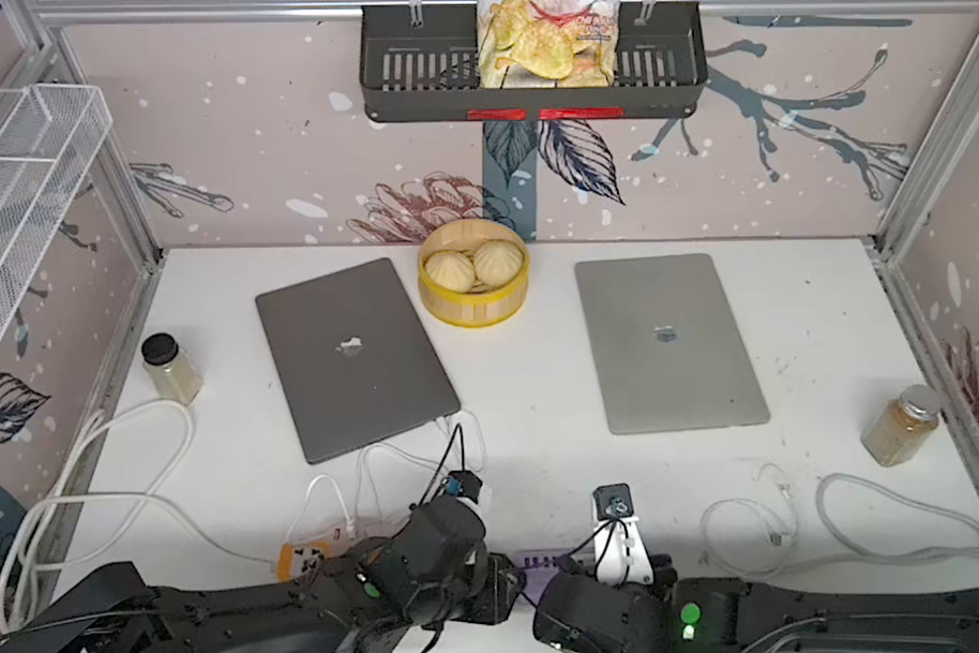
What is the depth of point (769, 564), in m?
0.892
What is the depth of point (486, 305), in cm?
110.0
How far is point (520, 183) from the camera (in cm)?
120.6
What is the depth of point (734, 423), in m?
1.023
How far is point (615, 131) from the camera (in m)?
1.152
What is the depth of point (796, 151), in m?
1.174
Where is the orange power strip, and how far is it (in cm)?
(295, 554), 88.1 cm
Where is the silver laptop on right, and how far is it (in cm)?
(667, 346), 109.1 cm
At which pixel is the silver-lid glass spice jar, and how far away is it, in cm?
(901, 427), 92.7 cm
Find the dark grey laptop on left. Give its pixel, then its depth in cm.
(357, 367), 108.0 cm
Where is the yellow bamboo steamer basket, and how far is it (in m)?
(473, 272), 1.131 m
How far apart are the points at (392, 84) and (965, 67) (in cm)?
75.7
